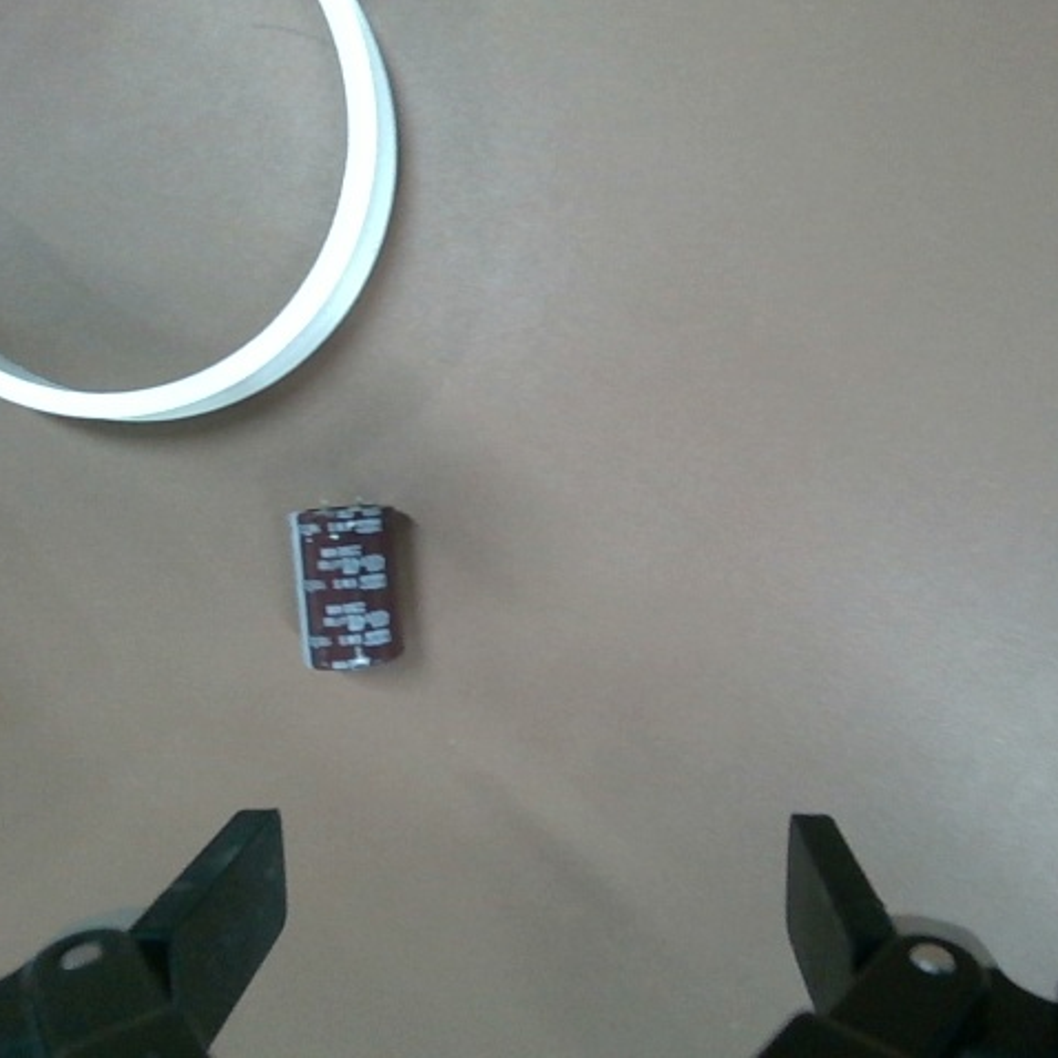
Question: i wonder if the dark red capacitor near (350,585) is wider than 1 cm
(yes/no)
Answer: Yes

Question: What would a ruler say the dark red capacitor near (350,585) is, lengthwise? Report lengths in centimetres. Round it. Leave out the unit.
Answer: 5

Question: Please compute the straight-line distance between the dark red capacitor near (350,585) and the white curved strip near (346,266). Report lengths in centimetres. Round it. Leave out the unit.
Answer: 9

